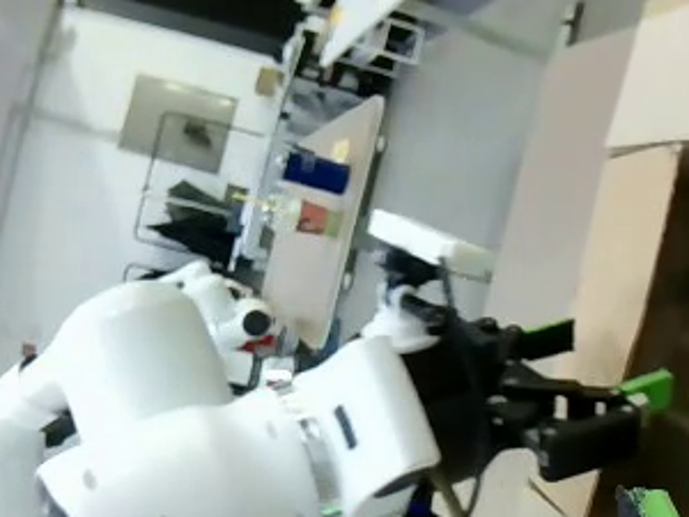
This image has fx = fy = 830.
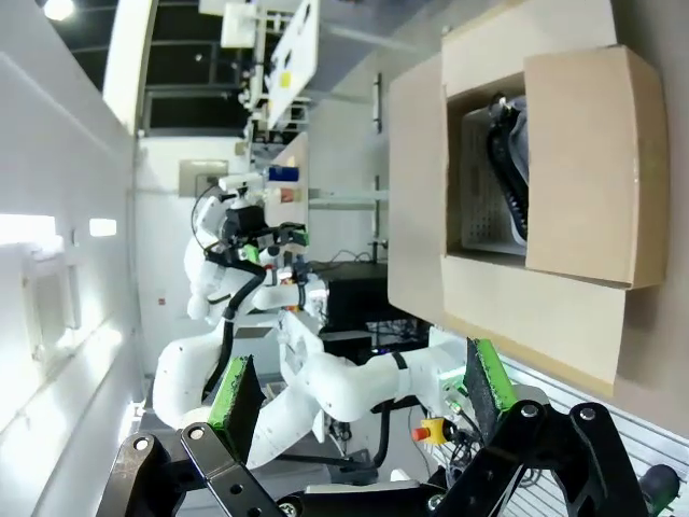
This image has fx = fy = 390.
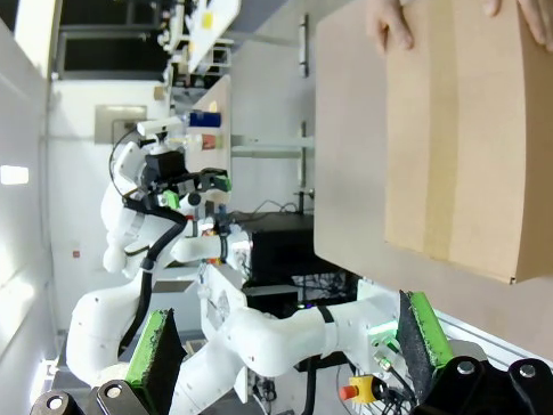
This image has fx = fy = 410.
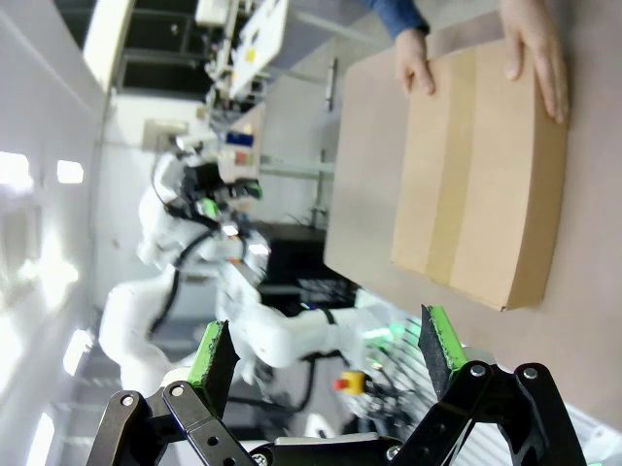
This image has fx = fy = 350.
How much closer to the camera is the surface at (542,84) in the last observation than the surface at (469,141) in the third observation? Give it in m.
0.11 meters
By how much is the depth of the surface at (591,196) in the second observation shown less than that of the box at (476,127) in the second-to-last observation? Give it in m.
0.08 meters
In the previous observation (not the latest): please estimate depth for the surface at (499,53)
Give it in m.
0.38 meters
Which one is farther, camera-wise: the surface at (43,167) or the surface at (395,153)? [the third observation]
the surface at (43,167)
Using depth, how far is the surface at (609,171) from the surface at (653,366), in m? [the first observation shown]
0.15 meters
